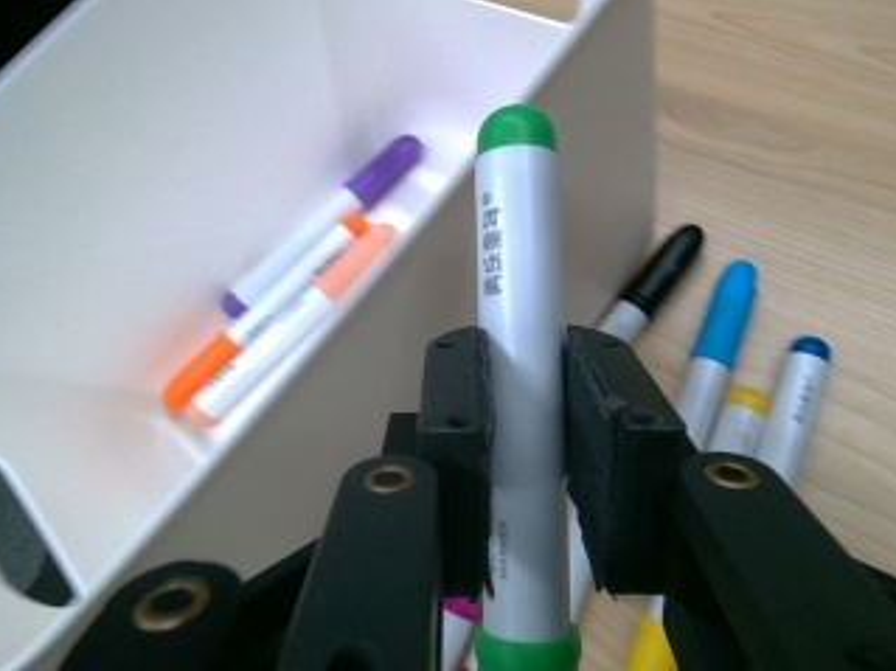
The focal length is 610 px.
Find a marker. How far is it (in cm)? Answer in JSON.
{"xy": [285, 268], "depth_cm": 30.8}
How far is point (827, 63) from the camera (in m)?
0.289
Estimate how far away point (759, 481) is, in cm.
6.7
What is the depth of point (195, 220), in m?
0.280
